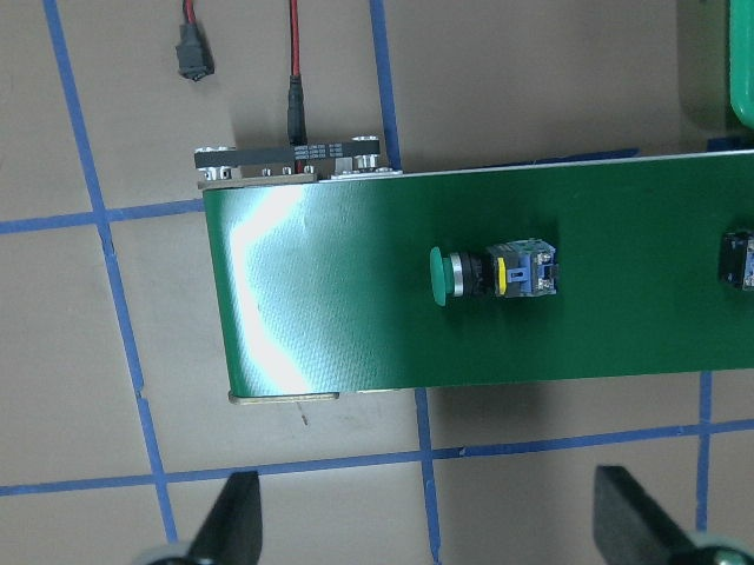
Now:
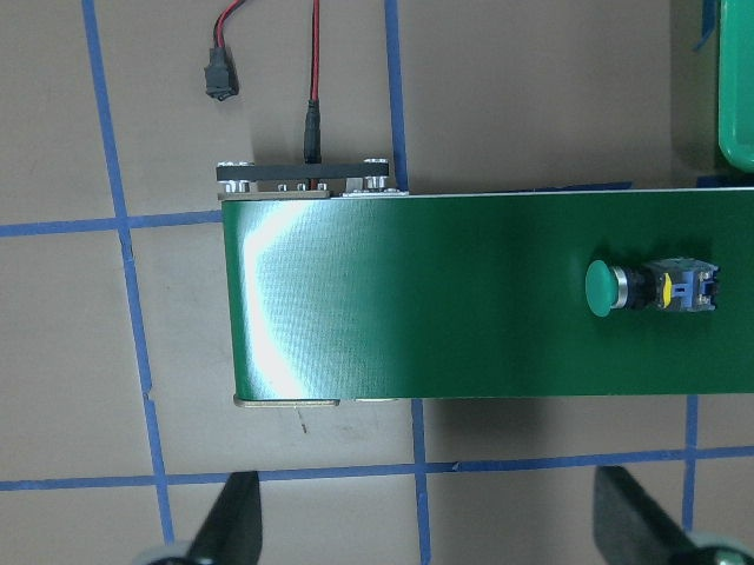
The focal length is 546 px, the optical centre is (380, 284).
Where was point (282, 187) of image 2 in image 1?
[266, 172]
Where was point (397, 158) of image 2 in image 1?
[388, 134]
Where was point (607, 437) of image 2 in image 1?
[617, 415]
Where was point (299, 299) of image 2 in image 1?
[292, 289]
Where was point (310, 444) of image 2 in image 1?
[311, 435]
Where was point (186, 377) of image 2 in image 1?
[179, 373]
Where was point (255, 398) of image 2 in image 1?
[250, 395]
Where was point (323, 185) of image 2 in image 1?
[310, 167]
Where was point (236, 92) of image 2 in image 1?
[211, 71]
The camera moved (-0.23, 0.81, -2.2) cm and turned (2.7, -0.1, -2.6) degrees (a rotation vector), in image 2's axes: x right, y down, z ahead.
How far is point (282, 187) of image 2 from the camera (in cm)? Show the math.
In image 1: (266, 172)
Lens distortion: small
With the camera's turn undone = (266, 172) rotated by (-2.7, 0.1, 2.6) degrees = (273, 194)
Disparity in x = 273 - 282 = -9 px, too small to triangulate
Depth by eye ~ 39.1 cm
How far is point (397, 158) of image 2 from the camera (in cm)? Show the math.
In image 1: (388, 134)
Lens distortion: small
With the camera's turn undone = (388, 134) rotated by (-2.7, 0.1, 2.6) degrees = (395, 162)
Disparity in y = 162 - 158 = 4 px, too small to triangulate
Depth by eye ~ 44.6 cm
